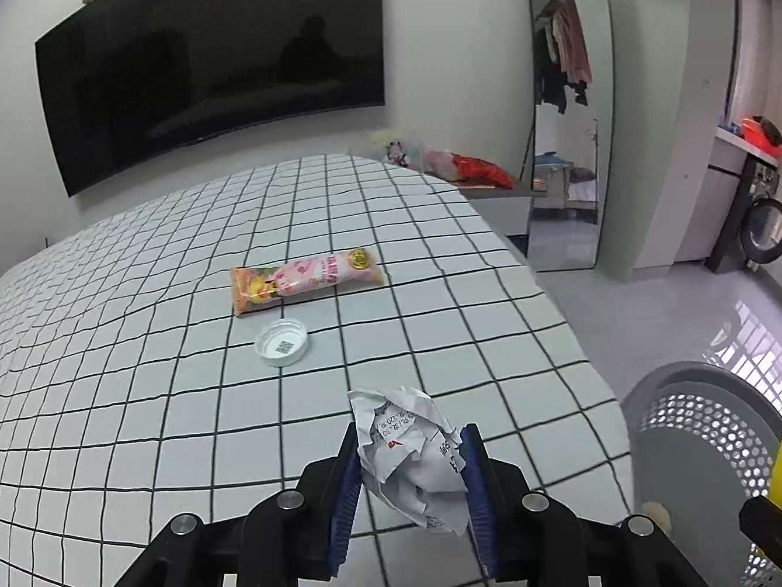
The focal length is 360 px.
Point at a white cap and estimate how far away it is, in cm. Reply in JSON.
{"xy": [282, 341], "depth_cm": 25.6}
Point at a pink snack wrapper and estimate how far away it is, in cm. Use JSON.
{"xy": [303, 279], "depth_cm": 27.3}
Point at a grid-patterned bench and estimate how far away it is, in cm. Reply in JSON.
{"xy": [120, 396], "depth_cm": 21.7}
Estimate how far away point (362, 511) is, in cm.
17.1
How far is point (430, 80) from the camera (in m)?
1.099
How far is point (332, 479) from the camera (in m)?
0.087
